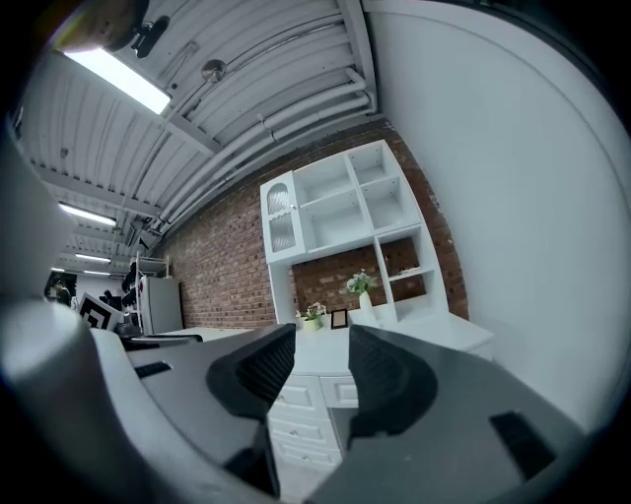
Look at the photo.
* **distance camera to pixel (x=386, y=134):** 115.2 cm
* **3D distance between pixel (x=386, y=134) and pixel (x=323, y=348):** 180.7 cm
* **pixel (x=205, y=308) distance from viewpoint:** 156.7 cm
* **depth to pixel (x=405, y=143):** 107.6 cm
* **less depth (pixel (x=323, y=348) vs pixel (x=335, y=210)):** pixel (x=323, y=348)
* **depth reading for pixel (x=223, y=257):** 155.4 cm
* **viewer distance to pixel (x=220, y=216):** 169.1 cm
